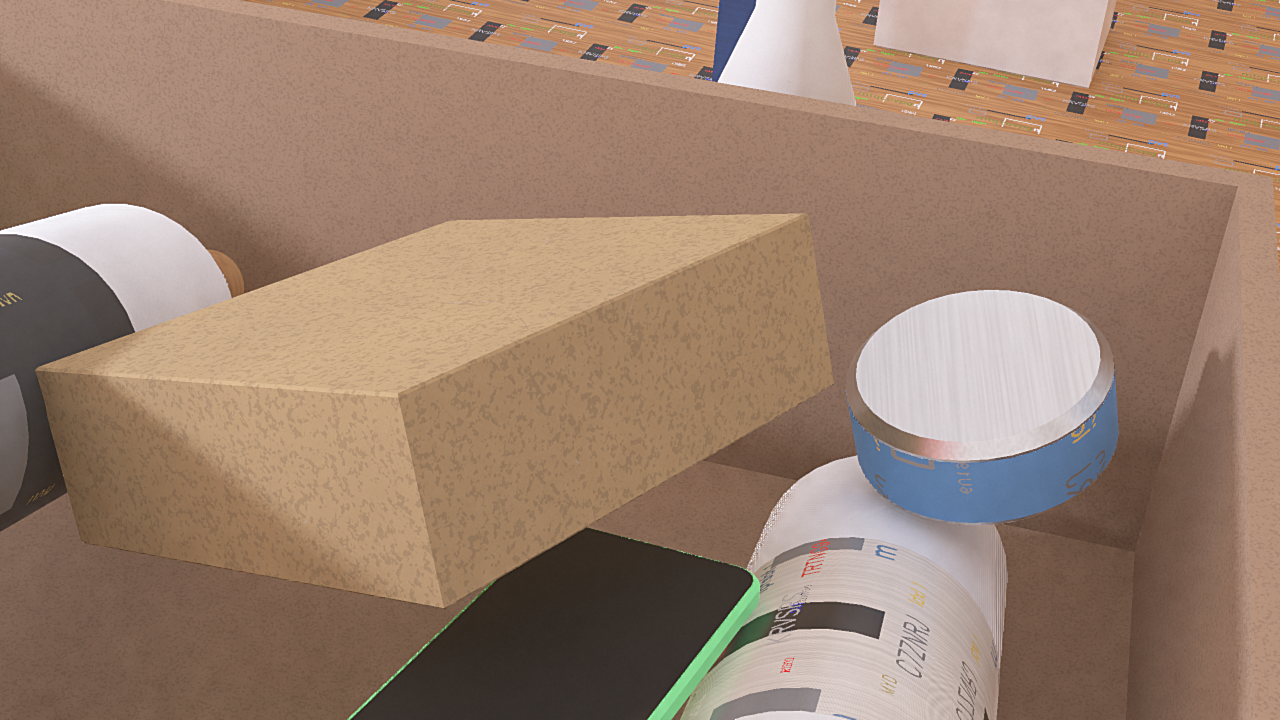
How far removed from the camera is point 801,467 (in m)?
0.742

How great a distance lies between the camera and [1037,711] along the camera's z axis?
641 mm

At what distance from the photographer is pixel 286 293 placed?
0.559 meters

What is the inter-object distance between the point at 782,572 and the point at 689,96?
0.209 meters

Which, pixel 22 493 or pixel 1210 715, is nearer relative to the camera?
pixel 1210 715

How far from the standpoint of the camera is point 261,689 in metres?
0.626

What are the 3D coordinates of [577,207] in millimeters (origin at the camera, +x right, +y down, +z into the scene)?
(-25, -60, 704)

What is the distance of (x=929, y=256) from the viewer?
675mm

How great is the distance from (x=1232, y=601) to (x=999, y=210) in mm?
224

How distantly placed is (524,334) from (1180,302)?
308 mm

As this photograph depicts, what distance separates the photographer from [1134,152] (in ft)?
9.445

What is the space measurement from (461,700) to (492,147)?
29.6 cm

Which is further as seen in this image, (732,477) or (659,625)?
(732,477)

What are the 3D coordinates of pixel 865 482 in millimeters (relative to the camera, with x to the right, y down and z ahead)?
(75, 41, 593)

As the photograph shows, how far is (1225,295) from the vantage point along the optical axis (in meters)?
0.603

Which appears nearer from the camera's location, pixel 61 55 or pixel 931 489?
pixel 931 489

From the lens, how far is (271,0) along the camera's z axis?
3.165 m
